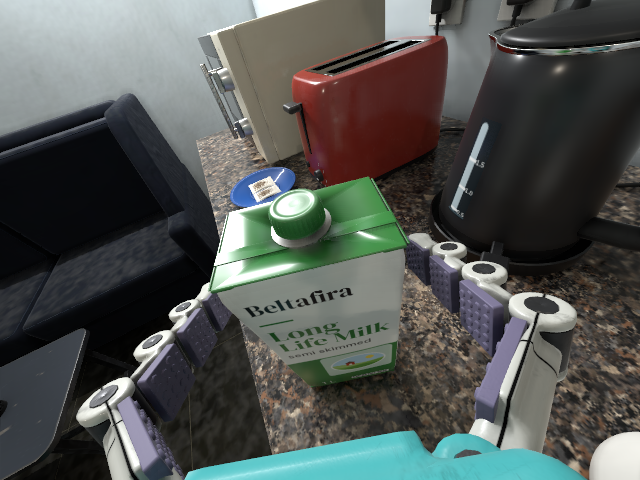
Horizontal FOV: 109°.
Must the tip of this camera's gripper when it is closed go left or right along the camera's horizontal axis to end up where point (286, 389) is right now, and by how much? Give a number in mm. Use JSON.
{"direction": "left", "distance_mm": 33}

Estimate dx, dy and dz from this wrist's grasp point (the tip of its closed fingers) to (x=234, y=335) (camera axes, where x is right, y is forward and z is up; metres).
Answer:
(-0.479, 1.145, -0.516)

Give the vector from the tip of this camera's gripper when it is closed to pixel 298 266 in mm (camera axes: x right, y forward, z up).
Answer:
(-7, -47, 10)

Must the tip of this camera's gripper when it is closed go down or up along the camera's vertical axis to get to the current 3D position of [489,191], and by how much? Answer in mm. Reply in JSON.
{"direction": "up", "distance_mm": 72}

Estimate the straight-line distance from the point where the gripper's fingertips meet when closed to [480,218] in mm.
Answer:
221

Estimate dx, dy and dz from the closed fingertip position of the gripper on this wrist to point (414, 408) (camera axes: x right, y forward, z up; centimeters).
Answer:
(8.8, 6.1, -13.2)

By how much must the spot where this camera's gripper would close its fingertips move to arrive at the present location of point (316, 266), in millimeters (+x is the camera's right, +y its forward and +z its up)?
(1, -49, 10)

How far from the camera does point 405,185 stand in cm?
43.2

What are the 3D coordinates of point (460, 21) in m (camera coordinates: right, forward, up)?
(0.282, 0.461, 0.439)

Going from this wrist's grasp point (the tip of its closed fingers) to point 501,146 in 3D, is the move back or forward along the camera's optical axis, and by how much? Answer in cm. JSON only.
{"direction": "forward", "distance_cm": 6.5}

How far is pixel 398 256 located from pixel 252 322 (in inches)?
3.26

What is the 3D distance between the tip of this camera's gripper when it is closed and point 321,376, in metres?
0.120

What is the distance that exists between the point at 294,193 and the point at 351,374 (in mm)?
187

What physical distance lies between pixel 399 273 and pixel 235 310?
8.1cm

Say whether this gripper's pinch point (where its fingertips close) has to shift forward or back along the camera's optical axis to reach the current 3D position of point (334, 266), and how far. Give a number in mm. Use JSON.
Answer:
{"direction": "back", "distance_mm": 49}

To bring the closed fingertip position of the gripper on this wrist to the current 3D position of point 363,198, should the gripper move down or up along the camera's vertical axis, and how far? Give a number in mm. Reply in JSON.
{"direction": "up", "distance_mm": 43}

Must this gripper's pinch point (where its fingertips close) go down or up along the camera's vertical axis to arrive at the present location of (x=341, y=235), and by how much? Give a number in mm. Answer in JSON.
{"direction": "up", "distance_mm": 23}

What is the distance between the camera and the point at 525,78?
0.181m

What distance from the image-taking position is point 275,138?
545 mm

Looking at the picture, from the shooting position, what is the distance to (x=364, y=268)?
10.3 cm
